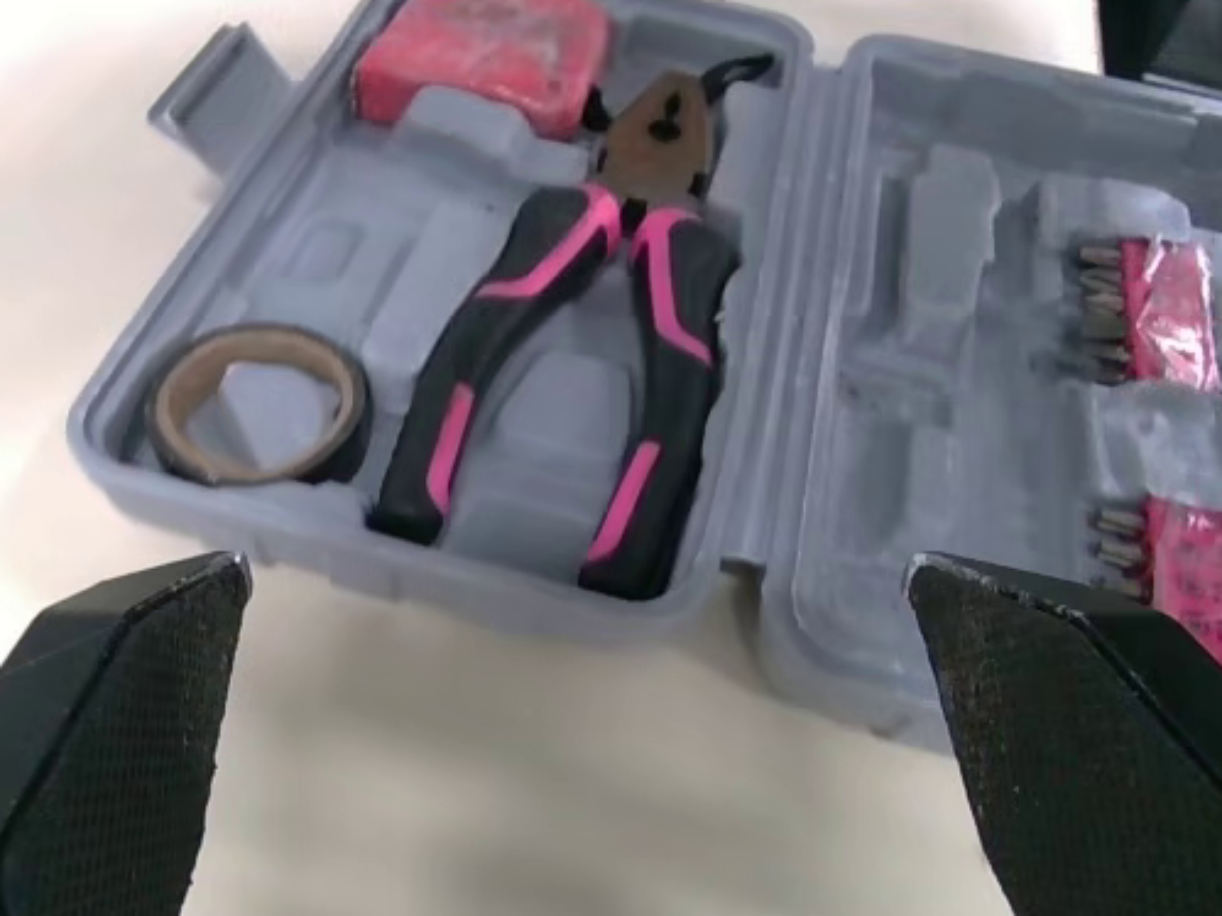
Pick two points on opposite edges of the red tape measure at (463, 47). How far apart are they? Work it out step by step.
Real size ≈ 6.0 cm
Edges: (372, 39), (606, 61)
Size in the image = √((606 - 372)² + (61 - 39)²) = 235 px
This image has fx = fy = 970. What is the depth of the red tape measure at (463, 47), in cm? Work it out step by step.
Distance from the camera = focal length · real size / size in the image = 970 · 6.0 / 235 = 24.8 cm
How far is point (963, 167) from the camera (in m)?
0.239
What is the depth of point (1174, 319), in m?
0.206
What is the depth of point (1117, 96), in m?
0.248
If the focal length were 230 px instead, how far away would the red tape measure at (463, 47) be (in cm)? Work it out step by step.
Distance from the camera = focal length · real size / size in the image = 230 · 6.0 / 235 = 5.9 cm
